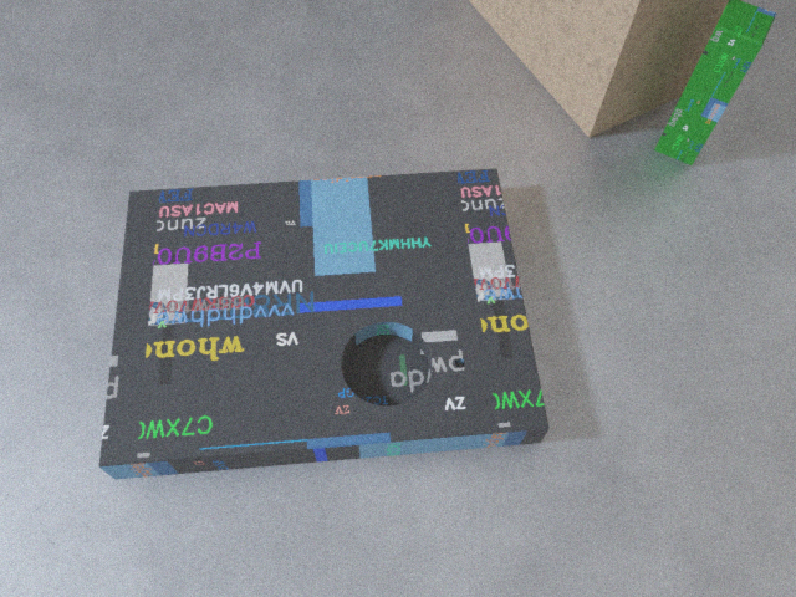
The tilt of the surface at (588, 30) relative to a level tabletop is 90°.
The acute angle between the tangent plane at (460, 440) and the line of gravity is 2°.
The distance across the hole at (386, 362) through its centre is 4 cm.
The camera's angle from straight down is 29°.
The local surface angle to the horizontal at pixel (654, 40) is 90°.
